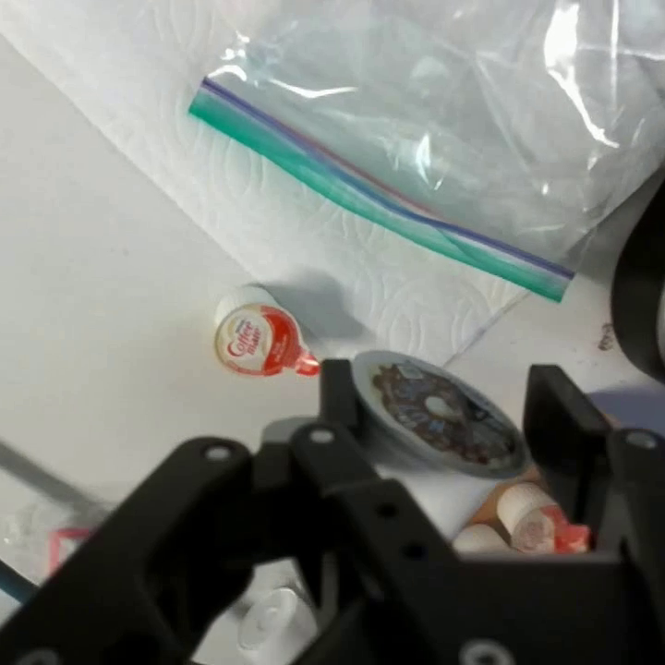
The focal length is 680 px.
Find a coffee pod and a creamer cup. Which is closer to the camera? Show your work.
Coffee pod: at (444, 417), depth ≈ 16.7 cm
Creamer cup: at (254, 338), depth ≈ 27.1 cm
Depths: 16.7 < 27.1
Answer: coffee pod
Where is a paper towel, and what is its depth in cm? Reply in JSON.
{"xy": [108, 66], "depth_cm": 24.8}
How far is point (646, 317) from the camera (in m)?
0.310
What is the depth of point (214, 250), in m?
0.283
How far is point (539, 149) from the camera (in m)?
0.296
